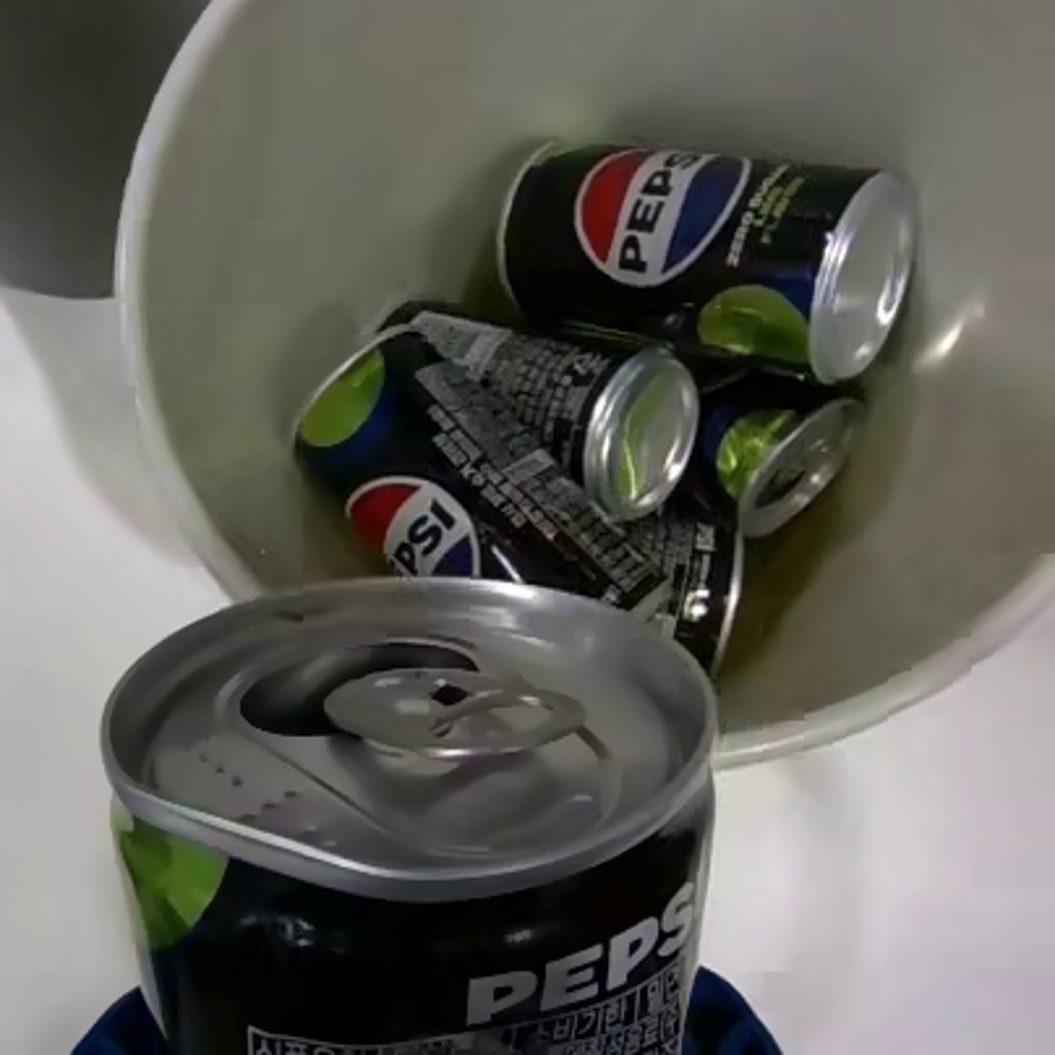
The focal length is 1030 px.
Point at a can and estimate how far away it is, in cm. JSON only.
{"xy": [821, 275], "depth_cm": 24.2}
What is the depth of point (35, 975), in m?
0.421
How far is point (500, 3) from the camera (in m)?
0.259
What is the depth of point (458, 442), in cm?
27.1
